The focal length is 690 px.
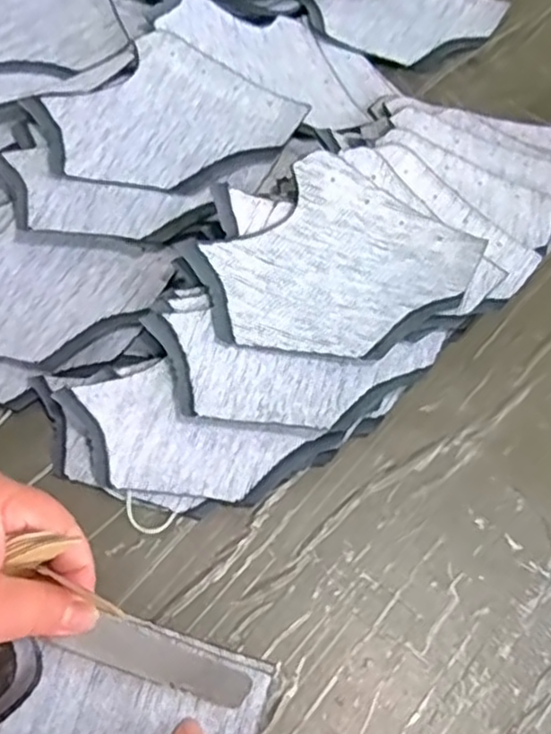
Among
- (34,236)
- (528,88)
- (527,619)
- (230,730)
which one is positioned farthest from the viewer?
(528,88)

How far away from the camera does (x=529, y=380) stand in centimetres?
37.9

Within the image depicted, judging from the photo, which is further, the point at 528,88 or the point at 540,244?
the point at 528,88

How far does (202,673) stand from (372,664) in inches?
3.08

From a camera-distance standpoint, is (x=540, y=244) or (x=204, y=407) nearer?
(x=204, y=407)

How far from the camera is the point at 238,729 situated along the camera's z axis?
0.289 meters

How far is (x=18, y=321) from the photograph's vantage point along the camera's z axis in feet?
1.176

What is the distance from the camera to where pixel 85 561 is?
0.939ft

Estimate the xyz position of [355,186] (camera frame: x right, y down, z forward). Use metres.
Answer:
(0.040, -0.092, 0.362)

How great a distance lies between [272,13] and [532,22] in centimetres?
17.7

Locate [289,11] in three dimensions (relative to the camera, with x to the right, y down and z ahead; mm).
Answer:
(9, -231, 466)

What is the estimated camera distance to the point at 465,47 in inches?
18.78

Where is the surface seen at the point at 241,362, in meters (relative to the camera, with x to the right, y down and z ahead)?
(-0.017, -0.002, 0.337)

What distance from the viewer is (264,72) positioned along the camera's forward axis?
16.81 inches

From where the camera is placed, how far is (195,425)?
0.339 meters

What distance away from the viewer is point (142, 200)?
364 mm

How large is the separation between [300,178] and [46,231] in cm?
13.5

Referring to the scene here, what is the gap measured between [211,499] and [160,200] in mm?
157

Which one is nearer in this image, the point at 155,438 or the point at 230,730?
the point at 230,730

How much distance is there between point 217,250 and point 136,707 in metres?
0.211

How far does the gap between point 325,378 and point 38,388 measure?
14.6cm

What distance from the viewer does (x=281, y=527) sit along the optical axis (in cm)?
33.7

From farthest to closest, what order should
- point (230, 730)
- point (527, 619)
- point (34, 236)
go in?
point (34, 236), point (527, 619), point (230, 730)
